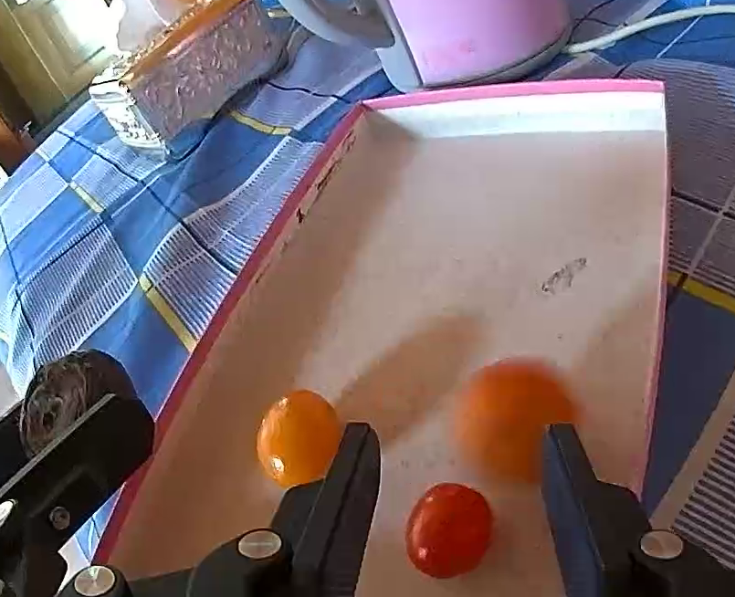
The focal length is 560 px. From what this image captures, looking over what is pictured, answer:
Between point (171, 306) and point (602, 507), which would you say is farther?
point (171, 306)

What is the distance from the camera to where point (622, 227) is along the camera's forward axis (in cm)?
22.7

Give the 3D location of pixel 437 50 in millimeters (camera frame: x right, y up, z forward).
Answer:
(41, 156, 328)

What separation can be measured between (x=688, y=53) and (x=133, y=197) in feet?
1.495

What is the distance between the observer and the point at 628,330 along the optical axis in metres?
0.197

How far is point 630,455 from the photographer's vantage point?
16.7cm

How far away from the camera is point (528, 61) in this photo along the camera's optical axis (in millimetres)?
328

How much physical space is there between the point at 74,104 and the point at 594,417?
4.159 m

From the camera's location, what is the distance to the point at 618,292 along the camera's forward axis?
0.209m

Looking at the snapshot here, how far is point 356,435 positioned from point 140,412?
0.056 m

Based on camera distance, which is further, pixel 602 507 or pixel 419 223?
pixel 419 223

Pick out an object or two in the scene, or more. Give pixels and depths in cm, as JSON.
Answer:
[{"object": "small yellow-orange fruit", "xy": [299, 437], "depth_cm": 19.8}, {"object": "red tomato", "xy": [449, 528], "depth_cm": 15.7}, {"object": "blurred orange", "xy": [513, 420], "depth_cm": 16.8}]

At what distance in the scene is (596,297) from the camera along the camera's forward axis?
0.212 metres

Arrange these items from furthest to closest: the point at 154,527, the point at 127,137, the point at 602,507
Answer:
the point at 127,137
the point at 154,527
the point at 602,507

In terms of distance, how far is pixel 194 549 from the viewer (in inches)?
8.31

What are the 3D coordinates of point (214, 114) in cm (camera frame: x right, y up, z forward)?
(-14.8, 16.9, 49.4)

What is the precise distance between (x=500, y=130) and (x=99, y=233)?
0.346 m

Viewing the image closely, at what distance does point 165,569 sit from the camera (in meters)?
0.209
